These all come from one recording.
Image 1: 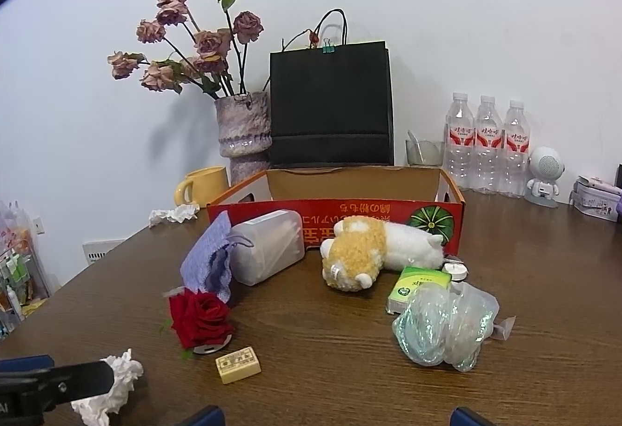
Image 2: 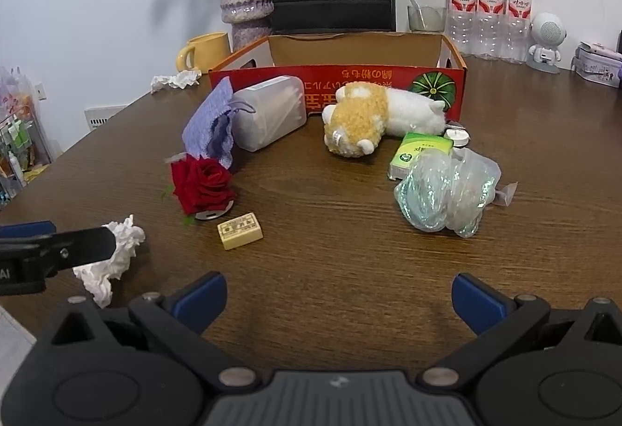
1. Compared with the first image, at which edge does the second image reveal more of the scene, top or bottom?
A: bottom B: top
A: bottom
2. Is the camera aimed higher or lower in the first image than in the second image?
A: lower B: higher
B: higher
